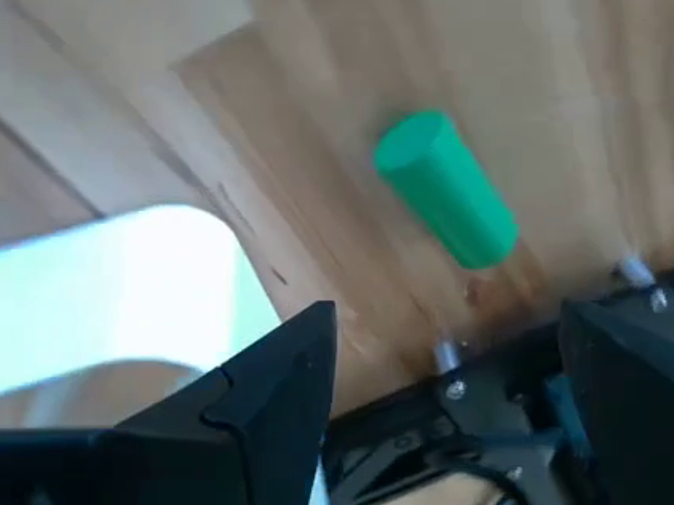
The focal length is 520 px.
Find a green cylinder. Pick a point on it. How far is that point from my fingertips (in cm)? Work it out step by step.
Where the fingertips would meet: pixel (455, 319), depth ≈ 10.9 cm
Green cylinder: pixel (444, 192), depth ≈ 18.8 cm
Ahead = object depth - fingertip depth = 18.8 - 10.9 = 7.9 cm
Right of the fingertips ≈ 0.4 cm
Down from the fingertips ≈ -3.2 cm
Straight-line distance = √(ahead² + right² + down²) = √(7.9² + 0.4² + (-3.2)²) = 8.5 cm
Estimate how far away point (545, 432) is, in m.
0.251
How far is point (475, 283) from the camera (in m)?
0.256
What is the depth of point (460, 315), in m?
0.267
